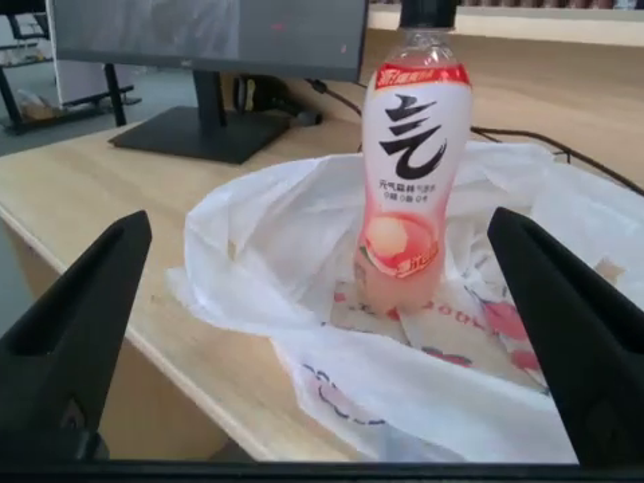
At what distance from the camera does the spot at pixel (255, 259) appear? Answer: about 31.5 centimetres
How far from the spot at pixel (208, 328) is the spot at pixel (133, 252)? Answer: about 21.8 centimetres
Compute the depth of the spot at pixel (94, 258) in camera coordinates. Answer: about 9.3 centimetres
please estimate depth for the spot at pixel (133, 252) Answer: about 10.8 centimetres
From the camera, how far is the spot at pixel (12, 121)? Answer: about 337.2 centimetres
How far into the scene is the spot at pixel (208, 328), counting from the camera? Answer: about 31.5 centimetres
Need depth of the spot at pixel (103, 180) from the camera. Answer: about 53.1 centimetres
